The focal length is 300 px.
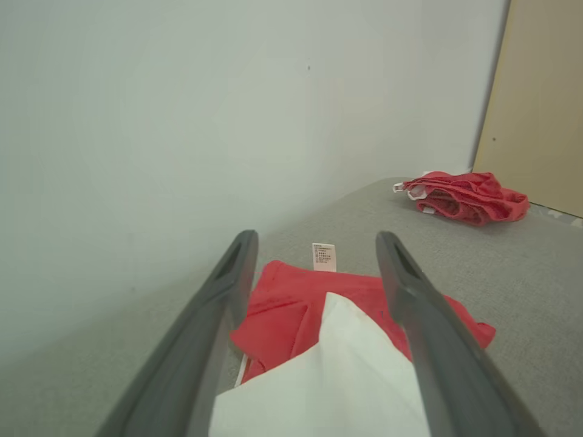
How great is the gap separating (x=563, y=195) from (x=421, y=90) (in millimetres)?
745

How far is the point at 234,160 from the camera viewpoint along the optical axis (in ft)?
1.763

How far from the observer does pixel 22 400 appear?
0.228 meters

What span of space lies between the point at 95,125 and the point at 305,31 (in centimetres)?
39.2

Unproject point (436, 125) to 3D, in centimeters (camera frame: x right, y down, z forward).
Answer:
(47.2, -30.3, 93.6)

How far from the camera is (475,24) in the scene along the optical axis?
89.9cm

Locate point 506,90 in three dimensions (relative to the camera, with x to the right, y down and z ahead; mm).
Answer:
(819, -490, 1076)

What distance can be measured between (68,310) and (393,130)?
0.809 m

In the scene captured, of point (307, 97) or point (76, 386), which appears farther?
point (307, 97)

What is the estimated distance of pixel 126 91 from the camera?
409mm

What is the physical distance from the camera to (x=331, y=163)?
0.692 metres

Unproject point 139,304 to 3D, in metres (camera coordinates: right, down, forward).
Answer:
(-0.172, 0.098, 0.336)

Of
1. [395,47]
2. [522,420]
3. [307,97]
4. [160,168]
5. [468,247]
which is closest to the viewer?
[522,420]

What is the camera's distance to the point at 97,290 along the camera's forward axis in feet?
1.498

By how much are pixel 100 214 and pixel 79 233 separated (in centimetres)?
3.8

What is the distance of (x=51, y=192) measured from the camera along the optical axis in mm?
390

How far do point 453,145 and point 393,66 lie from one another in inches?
19.04

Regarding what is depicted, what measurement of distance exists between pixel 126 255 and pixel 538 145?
136.7 cm

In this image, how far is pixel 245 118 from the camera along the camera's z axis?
52.8 centimetres

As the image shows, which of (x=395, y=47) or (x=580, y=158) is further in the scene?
(x=580, y=158)

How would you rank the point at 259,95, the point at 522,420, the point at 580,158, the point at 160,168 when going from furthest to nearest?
1. the point at 580,158
2. the point at 259,95
3. the point at 160,168
4. the point at 522,420

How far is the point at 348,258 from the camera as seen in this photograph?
0.391 m

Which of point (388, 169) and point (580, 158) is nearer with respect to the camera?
point (388, 169)
